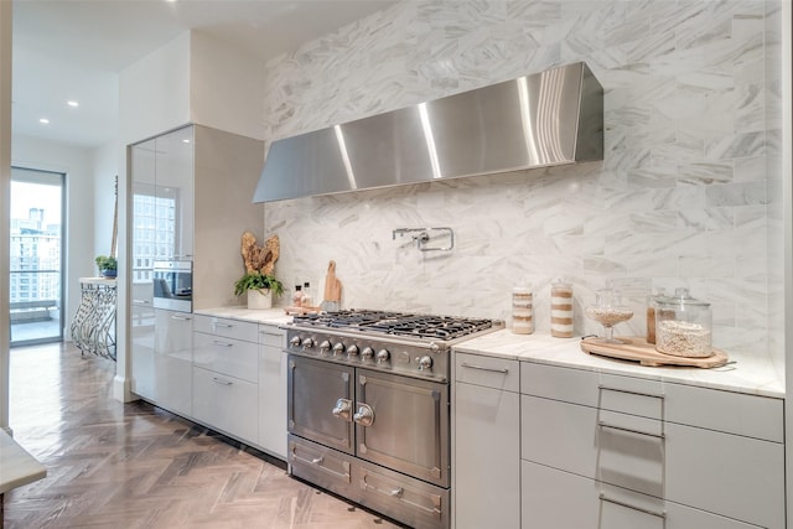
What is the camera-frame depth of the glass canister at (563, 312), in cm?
215.6
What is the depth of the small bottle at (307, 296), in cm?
333.6
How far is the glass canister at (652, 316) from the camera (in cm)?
190.6
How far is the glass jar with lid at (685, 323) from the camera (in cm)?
165.3
